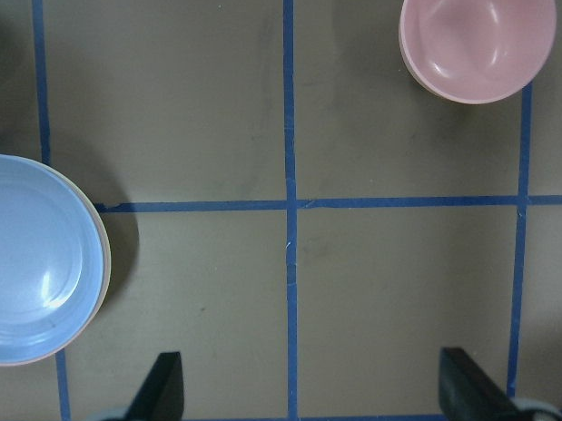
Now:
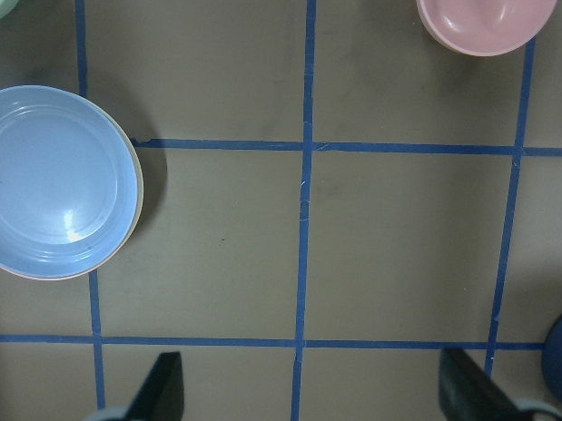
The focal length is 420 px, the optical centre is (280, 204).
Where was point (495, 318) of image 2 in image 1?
[511, 385]
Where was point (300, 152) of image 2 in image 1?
[284, 211]
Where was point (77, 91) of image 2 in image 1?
[38, 156]
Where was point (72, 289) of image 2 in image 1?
[37, 372]
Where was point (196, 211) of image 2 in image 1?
[172, 280]
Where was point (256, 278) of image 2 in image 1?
[241, 351]
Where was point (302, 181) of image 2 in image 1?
[288, 241]
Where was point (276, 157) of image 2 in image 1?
[258, 217]
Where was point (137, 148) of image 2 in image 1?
[105, 214]
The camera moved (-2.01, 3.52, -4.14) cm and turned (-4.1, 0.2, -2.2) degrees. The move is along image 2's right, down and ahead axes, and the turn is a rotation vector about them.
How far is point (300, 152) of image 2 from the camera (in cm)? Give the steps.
Match in image 1: (284, 211)
Lens distortion: small
Without the rotation = (284, 211) rotated by (4.1, -0.2, 2.2) degrees = (283, 181)
Shift in y = 181 − 152 = 29 px
Pixels from centre = 181 − 204 = -23 px
Depth = (focal length × move down − pixels from centre × move ahead) ÷ shift = (420 × 3.52 − (-23) × (-4.14)) ÷ 29 = (1478.4 − 95.22) ÷ 29 = 1383.18 ÷ 29 = 47.7 cm
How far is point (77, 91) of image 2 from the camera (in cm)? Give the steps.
Match in image 1: (38, 156)
Lens distortion: small
Without the rotation = (38, 156) rotated by (4.1, -0.2, 2.2) degrees = (36, 116)
Shift in x = 36 − 77 = -41 px
Pixels from centre = 36 − 280 = -244 px
Depth = (focal length × move right − pixels from centre × move ahead) ÷ shift = (420 × (-2.01) − (-244) × (-4.14)) ÷ (-41) = (-844.2 − 1010.16) ÷ (-41) = -1854.36 ÷ (-41) = 45.2 cm
